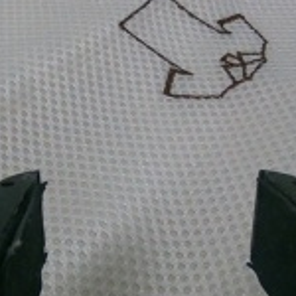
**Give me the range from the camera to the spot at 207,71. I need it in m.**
about 0.195 meters

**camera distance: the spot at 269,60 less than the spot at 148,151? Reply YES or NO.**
NO

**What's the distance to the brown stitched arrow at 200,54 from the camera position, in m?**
about 0.200 meters

